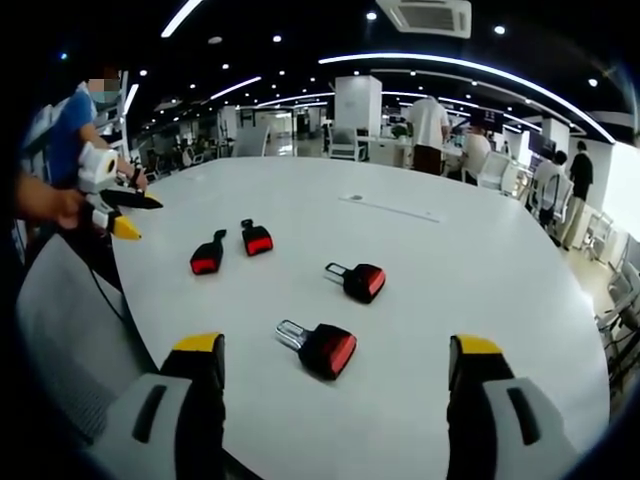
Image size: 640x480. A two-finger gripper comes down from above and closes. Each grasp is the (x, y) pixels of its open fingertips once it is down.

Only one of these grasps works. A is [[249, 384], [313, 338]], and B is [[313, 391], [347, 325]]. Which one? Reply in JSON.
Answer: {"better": "B", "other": "finger_hits_object"}

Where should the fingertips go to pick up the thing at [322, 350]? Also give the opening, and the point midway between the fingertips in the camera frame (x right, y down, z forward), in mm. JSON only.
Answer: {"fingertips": [[299, 339], [356, 367]], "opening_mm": 70, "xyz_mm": [-2, 114, 201]}

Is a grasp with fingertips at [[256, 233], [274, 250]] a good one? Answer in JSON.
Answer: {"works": true}

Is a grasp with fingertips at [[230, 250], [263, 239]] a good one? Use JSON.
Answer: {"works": false, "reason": "finger_hits_object"}

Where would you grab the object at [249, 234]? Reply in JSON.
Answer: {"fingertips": [[239, 248], [273, 238]]}

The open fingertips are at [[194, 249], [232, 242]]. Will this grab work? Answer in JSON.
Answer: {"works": false, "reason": "slips"}

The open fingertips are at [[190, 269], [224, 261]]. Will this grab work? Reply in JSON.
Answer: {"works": true}

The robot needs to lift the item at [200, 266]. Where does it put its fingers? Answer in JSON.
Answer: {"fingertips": [[189, 265], [230, 257]]}

